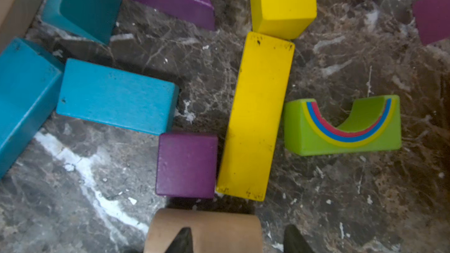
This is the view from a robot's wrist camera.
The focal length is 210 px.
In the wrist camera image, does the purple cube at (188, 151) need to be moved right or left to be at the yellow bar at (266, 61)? right
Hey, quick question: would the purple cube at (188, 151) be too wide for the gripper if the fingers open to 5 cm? No.
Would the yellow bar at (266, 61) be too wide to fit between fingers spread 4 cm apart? No.
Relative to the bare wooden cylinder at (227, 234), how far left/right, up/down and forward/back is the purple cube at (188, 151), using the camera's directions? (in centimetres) 1.9 left; 4.2 up; 0.7 back
